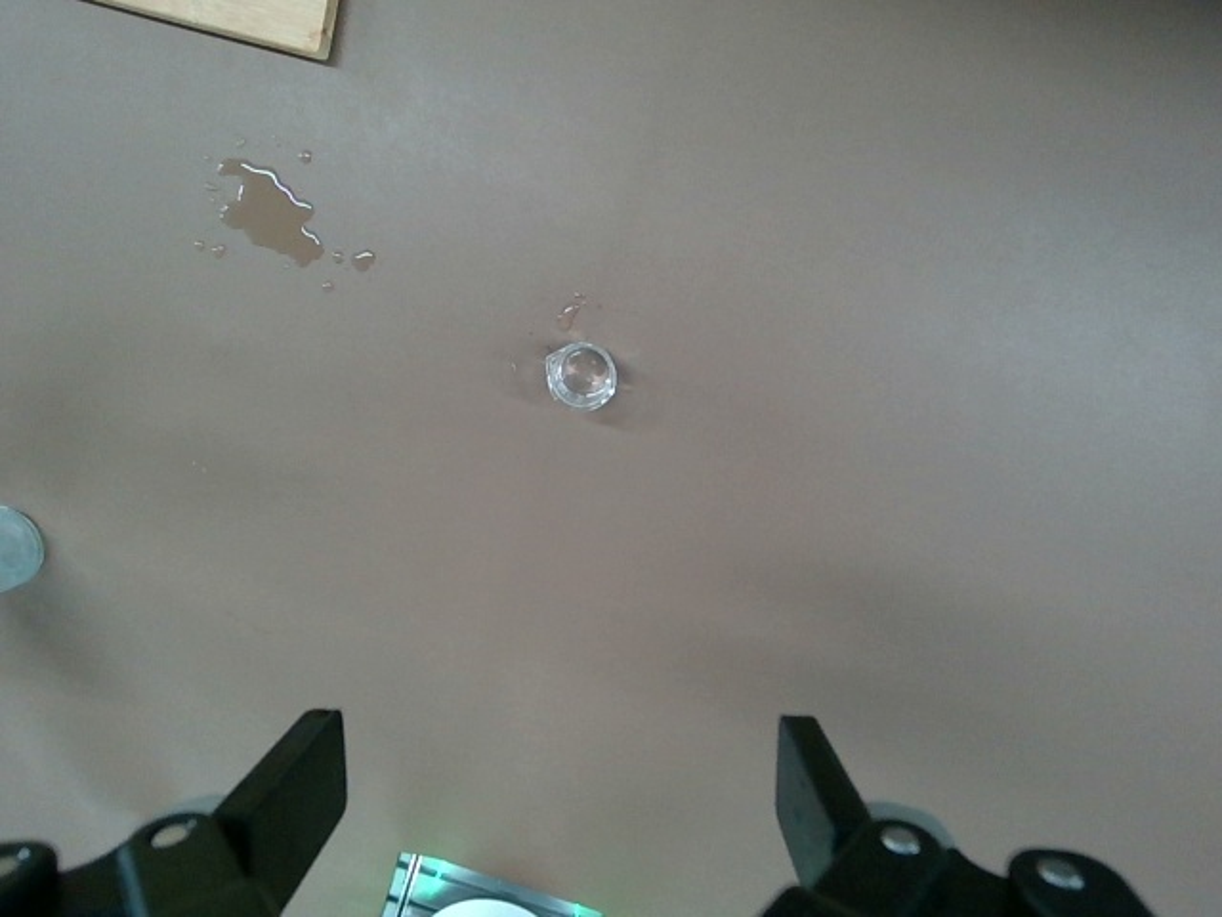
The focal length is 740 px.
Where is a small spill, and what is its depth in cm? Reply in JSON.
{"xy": [264, 211], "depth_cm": 56.7}
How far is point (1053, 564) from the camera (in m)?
0.591
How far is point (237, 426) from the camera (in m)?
0.603
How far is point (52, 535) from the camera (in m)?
0.630
